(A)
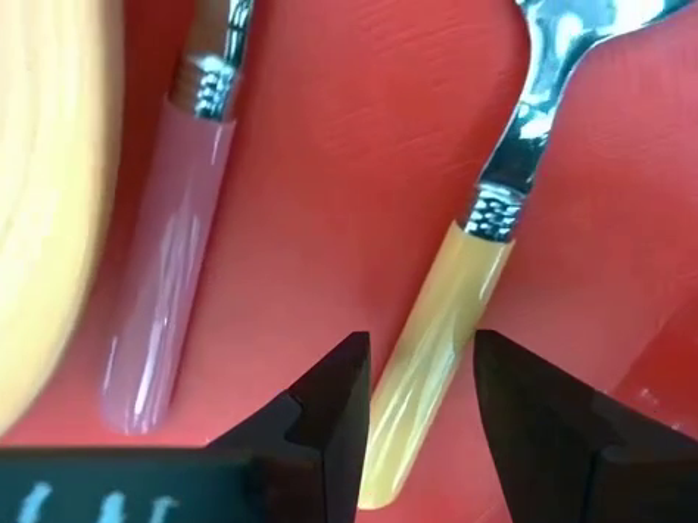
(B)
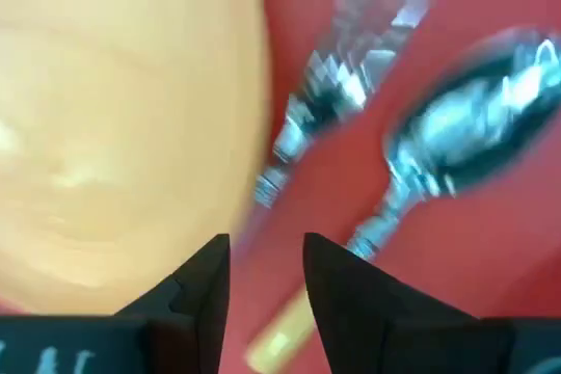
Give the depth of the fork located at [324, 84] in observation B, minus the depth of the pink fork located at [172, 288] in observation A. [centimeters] 2.7
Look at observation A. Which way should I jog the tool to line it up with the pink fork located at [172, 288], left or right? left
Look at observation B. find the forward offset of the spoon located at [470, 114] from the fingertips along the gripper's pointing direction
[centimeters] 2.3
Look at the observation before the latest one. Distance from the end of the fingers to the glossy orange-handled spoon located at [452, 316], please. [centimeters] 1.2
